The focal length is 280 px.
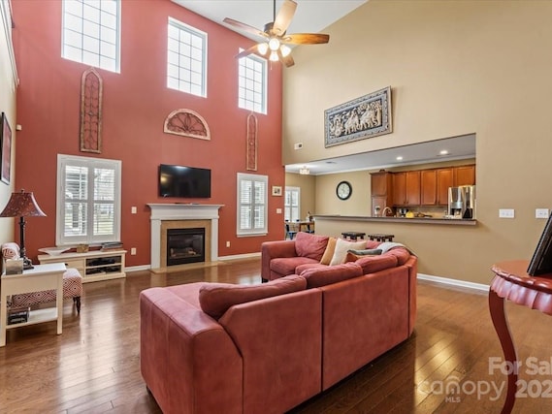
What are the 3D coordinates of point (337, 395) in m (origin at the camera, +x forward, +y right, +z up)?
(1.84, 0.41, -1.25)

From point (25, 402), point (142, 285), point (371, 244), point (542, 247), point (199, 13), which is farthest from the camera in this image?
point (199, 13)

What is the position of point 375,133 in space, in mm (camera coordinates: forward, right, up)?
(5649, 2046, 1505)

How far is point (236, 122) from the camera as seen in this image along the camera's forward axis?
6.96m

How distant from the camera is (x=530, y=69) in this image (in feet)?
12.6

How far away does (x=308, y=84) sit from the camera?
7191 millimetres

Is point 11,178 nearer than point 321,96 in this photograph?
Yes

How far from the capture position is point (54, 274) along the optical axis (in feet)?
9.02

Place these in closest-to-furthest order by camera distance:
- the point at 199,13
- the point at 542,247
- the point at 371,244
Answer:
the point at 542,247 → the point at 371,244 → the point at 199,13

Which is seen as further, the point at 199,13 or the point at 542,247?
the point at 199,13

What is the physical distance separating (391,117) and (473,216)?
7.74 feet

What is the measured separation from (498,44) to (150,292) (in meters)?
5.62

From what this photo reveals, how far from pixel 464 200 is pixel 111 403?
6.48m

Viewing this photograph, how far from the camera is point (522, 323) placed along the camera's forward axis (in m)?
2.97

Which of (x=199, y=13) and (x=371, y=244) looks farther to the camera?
(x=199, y=13)

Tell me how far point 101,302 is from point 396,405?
360 cm

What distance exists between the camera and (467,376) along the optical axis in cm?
204

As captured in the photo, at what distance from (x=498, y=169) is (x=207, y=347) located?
4799mm

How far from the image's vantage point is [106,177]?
205 inches

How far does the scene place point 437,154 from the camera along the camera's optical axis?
6.55 metres

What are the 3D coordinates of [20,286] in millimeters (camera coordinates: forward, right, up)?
(2587, -2355, -735)

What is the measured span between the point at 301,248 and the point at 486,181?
9.99 feet

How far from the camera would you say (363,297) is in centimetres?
206
